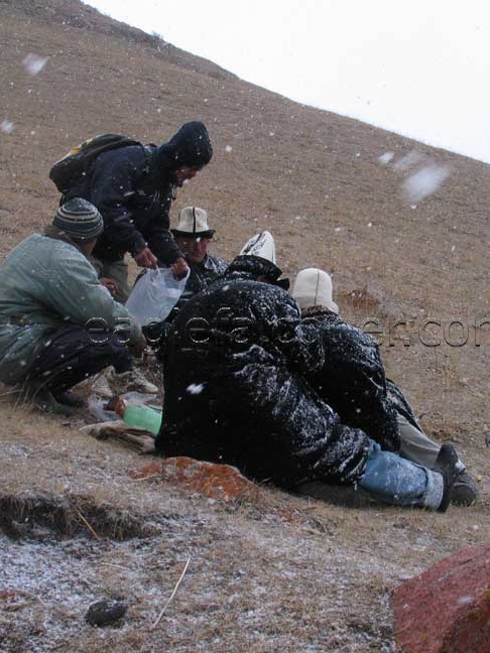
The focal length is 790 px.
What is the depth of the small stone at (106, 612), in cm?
236.1
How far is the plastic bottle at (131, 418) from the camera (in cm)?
453.9
